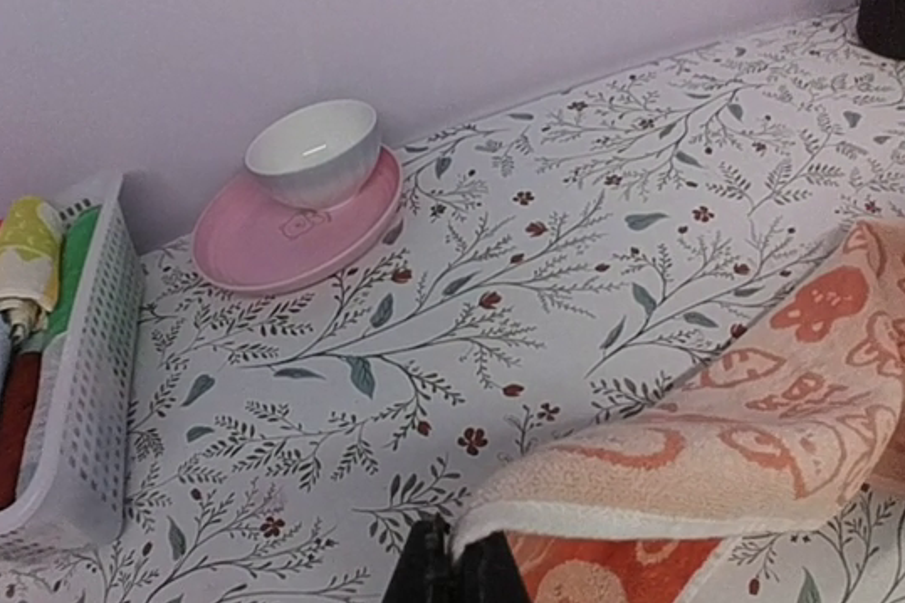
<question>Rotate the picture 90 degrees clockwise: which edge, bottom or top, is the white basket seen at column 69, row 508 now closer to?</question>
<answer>top</answer>
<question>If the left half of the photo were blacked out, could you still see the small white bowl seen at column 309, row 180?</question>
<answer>no</answer>
